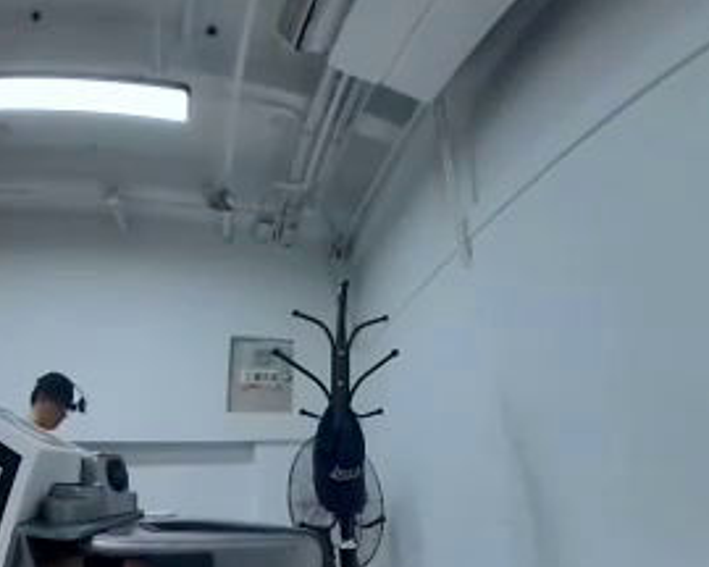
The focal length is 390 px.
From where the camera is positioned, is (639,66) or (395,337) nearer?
(639,66)

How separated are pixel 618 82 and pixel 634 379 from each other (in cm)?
111.5

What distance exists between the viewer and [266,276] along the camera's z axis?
14.267 ft

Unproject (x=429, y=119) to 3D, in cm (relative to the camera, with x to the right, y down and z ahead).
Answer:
(48.3, -122.6, 303.8)

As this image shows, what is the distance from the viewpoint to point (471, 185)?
7.447 ft

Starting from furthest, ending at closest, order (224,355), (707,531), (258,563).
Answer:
(224,355) > (707,531) > (258,563)

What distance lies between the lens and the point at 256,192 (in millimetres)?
4114

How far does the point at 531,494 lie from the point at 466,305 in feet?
3.379

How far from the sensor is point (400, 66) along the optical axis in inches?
90.24

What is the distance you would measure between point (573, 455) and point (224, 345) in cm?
334.9

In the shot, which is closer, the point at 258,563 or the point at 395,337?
the point at 258,563

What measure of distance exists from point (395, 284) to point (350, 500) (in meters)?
2.114

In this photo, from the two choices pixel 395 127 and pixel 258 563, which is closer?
pixel 258 563

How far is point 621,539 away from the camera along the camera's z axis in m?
0.765

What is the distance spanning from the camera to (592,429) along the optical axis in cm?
100.1

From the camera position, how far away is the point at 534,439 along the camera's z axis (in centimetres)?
125.9

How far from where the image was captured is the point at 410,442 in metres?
2.326

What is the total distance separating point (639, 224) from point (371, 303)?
2712mm

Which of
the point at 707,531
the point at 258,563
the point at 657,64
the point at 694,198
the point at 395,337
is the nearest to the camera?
the point at 258,563

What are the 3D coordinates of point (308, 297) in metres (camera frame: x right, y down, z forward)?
(-0.469, 0.142, 4.377)

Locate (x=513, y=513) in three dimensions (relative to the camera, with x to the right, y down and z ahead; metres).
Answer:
(0.563, 0.868, 1.264)

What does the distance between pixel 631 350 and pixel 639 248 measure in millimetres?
321

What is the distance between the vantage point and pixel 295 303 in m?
4.293
